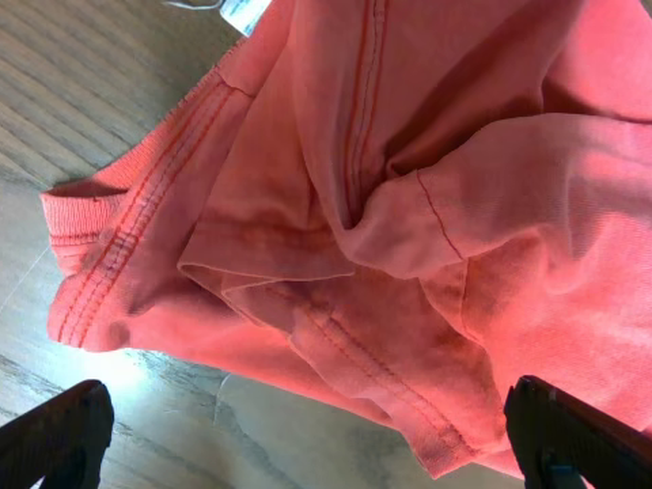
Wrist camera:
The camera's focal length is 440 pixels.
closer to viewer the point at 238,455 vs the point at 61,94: the point at 61,94
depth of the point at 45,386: 0.165 m
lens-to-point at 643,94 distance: 0.174 m
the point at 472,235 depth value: 0.148 m
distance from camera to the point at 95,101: 0.146 m
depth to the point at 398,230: 0.149 m
